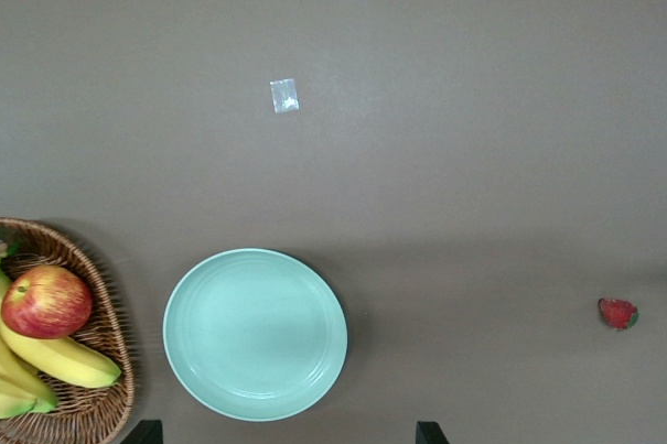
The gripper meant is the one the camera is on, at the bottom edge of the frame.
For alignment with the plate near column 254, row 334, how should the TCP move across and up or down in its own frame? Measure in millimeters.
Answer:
Left: 62 mm, down: 39 mm
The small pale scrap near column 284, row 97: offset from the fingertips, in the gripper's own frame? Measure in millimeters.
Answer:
Left: 23 mm, up: 210 mm, forward: 281 mm
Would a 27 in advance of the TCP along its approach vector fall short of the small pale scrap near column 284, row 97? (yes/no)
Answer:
No
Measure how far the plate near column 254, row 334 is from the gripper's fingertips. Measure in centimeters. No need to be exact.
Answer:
About 32 cm
